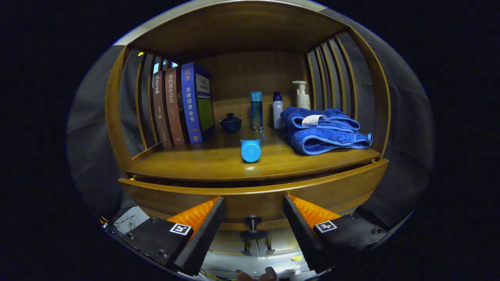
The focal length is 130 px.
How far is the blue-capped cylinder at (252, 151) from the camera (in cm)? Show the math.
Physical size: about 3.3 cm
Edge pixels: (241, 151), (261, 151)
Apparent size = 261 - 241 = 20 px
Distance = focal length * physical size / apparent size = 130 * 3.3 / 20 = 21.4 cm
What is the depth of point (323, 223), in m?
0.07
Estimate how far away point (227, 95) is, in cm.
48.5
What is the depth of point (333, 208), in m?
0.14
